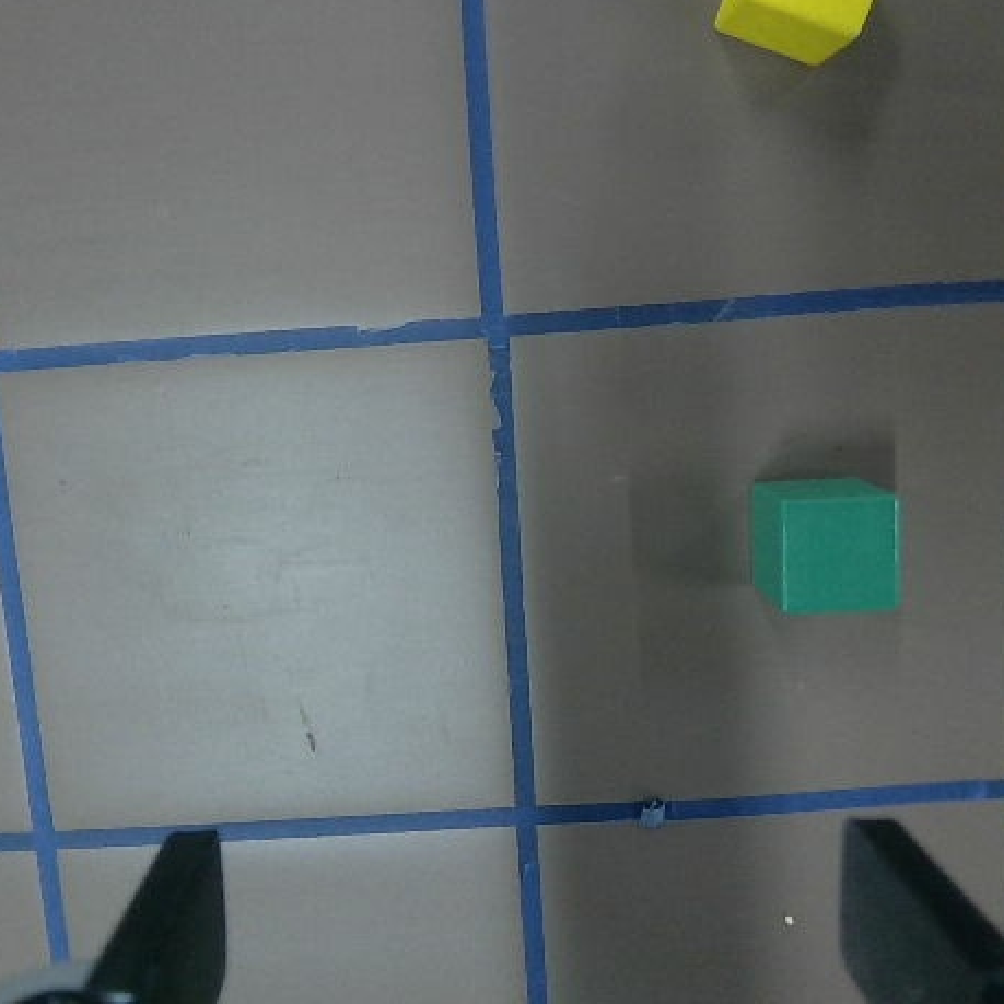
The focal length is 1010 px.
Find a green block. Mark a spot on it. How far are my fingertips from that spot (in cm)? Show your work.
Where the fingertips would meet: at (523, 845), depth ≈ 16.0 cm
Green block: at (823, 543), depth ≈ 42.6 cm
Forward = object depth − fingertip depth = 42.6 − 16.0 = 26.6 cm
Right of the fingertips ≈ 14.6 cm
Down from the fingertips ≈ -3.1 cm
Straight-line distance = √(forward² + right² + down²) = √(26.6² + 14.6² + (-3.1)²) = 30.5 cm
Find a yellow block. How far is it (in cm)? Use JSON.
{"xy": [799, 3], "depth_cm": 39.0}
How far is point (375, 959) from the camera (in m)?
0.513
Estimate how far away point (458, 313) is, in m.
0.459
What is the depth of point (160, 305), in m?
0.462
